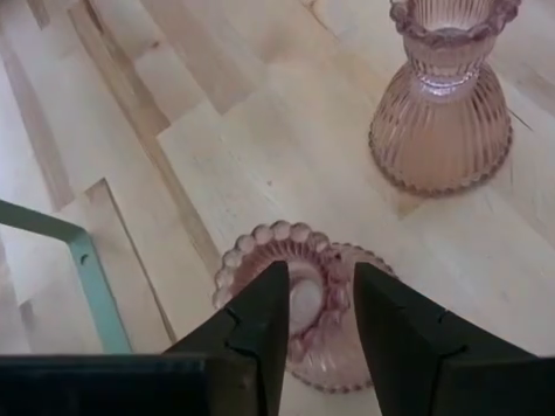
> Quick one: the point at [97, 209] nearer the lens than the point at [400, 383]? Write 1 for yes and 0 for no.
0
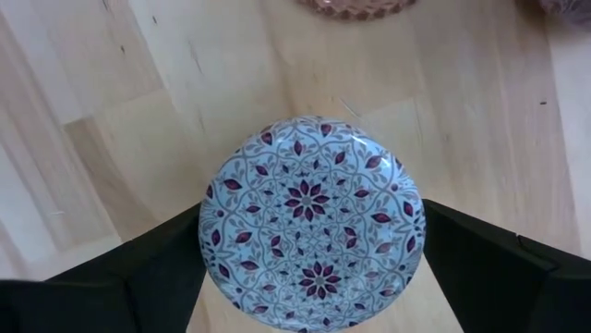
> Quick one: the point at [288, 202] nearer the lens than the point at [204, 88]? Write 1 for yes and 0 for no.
1
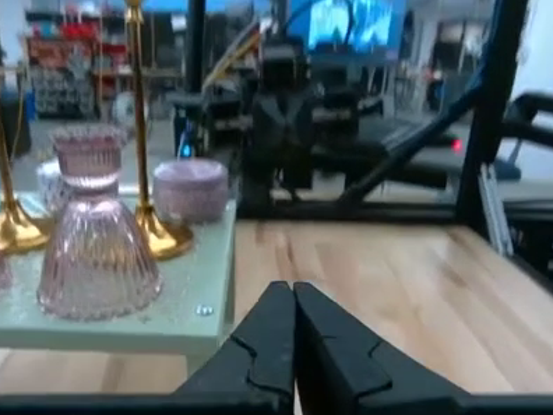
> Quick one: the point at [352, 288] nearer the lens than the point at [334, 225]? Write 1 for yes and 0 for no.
1
